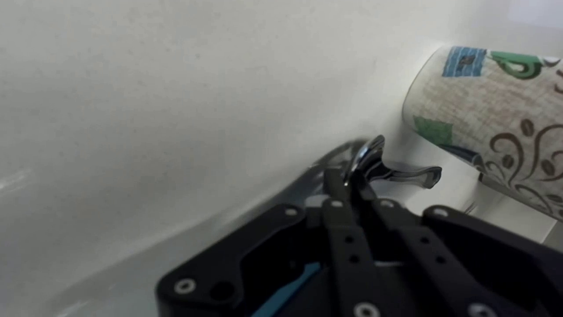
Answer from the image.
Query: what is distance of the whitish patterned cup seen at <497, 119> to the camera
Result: approx. 17.3 centimetres
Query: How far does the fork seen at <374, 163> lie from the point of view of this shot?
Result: approx. 19.6 centimetres
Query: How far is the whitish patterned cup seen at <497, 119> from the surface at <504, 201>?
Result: approx. 64.1 centimetres
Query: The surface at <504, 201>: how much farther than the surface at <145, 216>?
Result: approx. 57.2 centimetres
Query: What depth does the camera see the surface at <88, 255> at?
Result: approx. 11.2 centimetres
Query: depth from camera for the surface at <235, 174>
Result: approx. 14.2 centimetres
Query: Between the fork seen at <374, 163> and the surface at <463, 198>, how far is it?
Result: approx. 34.0 centimetres
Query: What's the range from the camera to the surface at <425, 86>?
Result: approx. 20.3 centimetres
